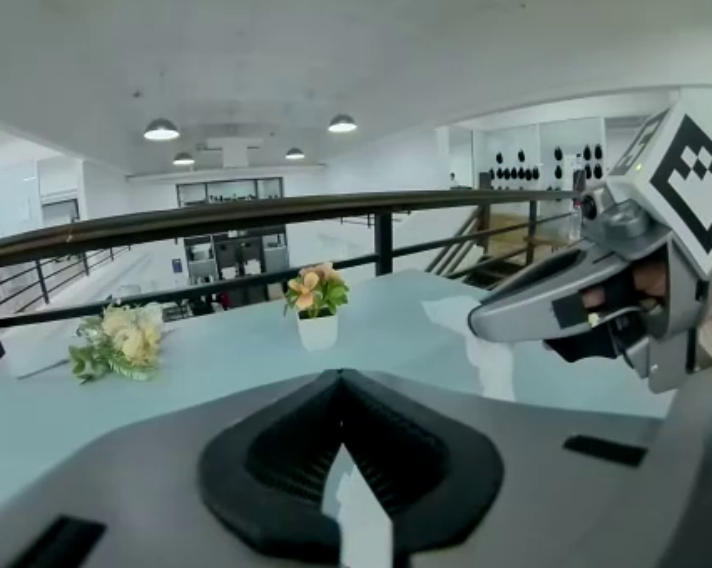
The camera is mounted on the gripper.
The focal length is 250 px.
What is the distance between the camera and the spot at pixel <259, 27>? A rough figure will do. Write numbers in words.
Two hundred six centimetres.
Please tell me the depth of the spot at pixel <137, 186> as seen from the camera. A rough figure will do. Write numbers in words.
Four hundred fifty-four centimetres.
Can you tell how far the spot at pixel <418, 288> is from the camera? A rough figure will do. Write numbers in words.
Seventy centimetres.
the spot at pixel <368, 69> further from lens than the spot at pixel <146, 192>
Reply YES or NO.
NO.
